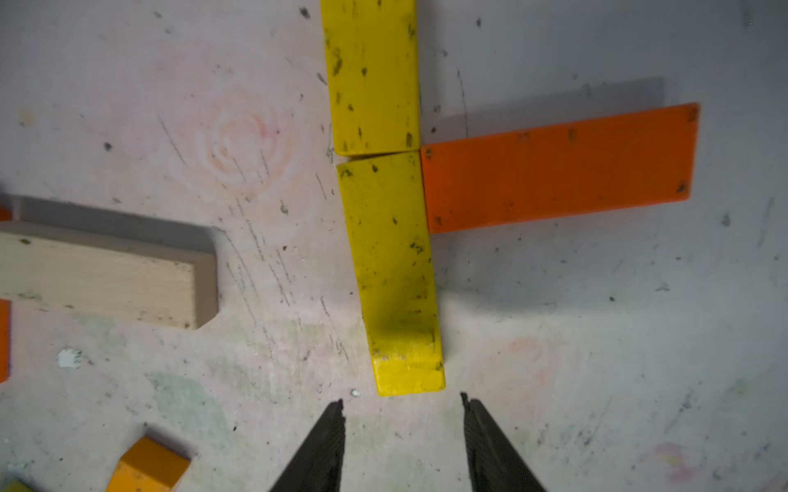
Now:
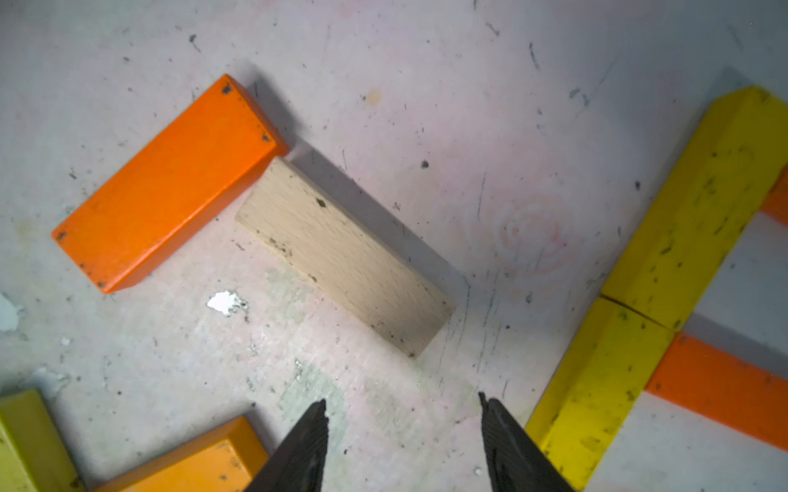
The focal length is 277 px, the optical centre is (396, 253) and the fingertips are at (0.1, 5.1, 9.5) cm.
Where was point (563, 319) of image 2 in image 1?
[330, 207]
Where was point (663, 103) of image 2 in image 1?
out of view
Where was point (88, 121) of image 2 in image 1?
out of view
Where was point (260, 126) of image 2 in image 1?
out of view
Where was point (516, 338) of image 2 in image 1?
[299, 253]
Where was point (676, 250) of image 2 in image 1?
[350, 57]
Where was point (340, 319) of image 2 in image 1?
[148, 324]
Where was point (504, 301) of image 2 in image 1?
[263, 225]
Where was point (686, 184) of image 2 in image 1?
out of view
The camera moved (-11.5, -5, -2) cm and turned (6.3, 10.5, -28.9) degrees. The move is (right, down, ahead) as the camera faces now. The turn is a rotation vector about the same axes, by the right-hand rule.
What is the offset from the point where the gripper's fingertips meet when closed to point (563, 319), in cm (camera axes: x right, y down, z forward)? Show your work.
Same point in image 1: (330, 207)
Lens distortion: small
Without the rotation = (330, 207) rotated by (-6.3, -10.5, 28.9) degrees = (302, 195)
Disparity in x = 302 - 563 = -261 px
Pixels from centre = 302 - 396 = -94 px
Depth = (focal length · move right - pixels from centre · move ahead) / disparity = (277 · (-11.5) - (-94) · (-2)) / (-261) = (-3185.5 - 188) / (-261) = -3373.5 / (-261) = 12.9 cm
Right of the camera ≈ 7.7 cm
Down from the camera ≈ 2.8 cm
Offset = (right, down, depth) - fingertips = (7.7, 2.8, 12.9) - (0.1, 5.1, 9.5) = (7.6, -2.3, 3.4) cm
Between the fingers? no
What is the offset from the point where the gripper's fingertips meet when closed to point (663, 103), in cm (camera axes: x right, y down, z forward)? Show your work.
Same point in image 1: out of view, so can't triangulate
Estimated depth ≈ 11.7 cm
Right of the camera ≈ 11.3 cm
Down from the camera ≈ -5.9 cm
Offset = (right, down, depth) - fingertips = (11.3, -5.9, 11.7) - (0.1, 5.1, 9.5) = (11.2, -11.0, 2.2) cm
Between the fingers? no
